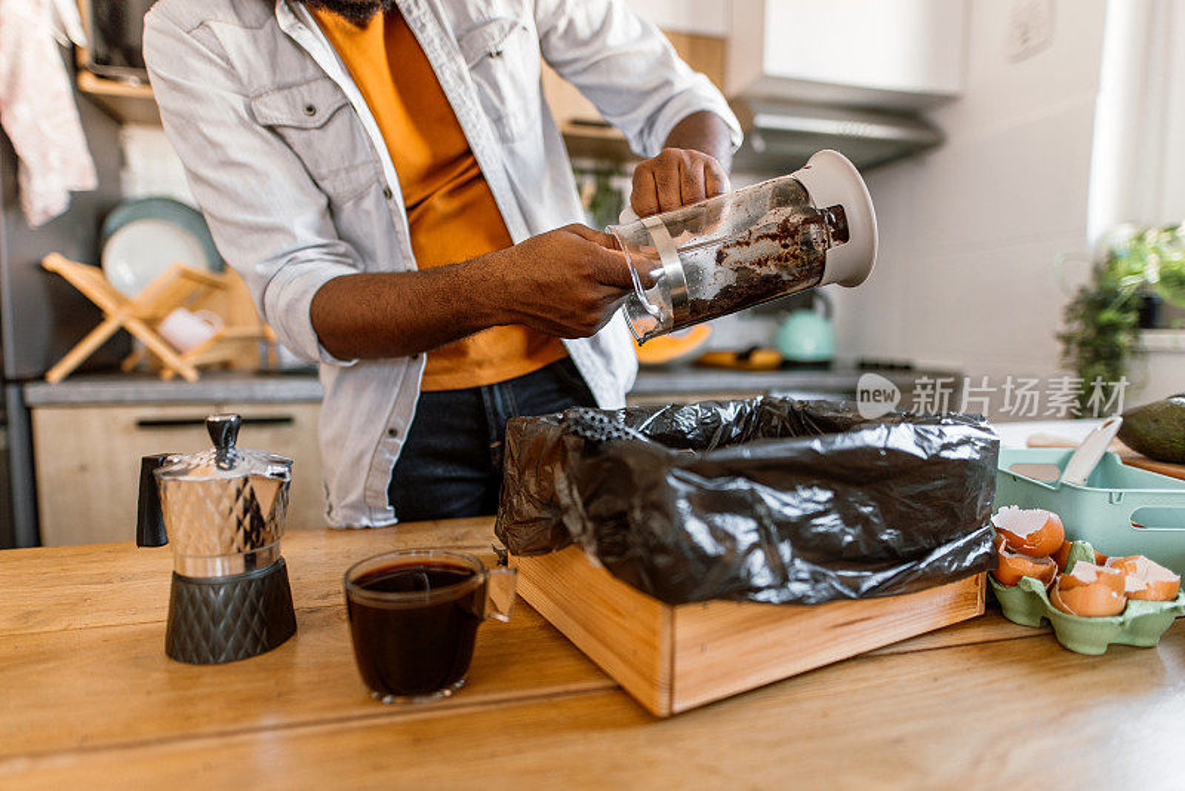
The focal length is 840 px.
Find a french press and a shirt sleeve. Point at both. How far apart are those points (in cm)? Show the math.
French press: pixel (750, 246), depth ~ 65.0 cm
Shirt sleeve: pixel (248, 185), depth ~ 89.2 cm
Gap in the image plane ~ 50.0 cm
Depth gap = 89.2 - 65.0 = 24.2 cm
Total distance = sqrt(gap in the image plane**2 + depth gap**2) = sqrt(50.0**2 + 24.2**2) = 55.5 cm
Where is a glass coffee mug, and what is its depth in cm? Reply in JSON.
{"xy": [421, 619], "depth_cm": 50.0}
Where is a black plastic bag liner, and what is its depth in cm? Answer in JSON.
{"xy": [754, 499], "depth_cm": 50.6}
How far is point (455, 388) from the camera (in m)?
1.02
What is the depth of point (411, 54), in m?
0.97
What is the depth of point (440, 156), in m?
0.99
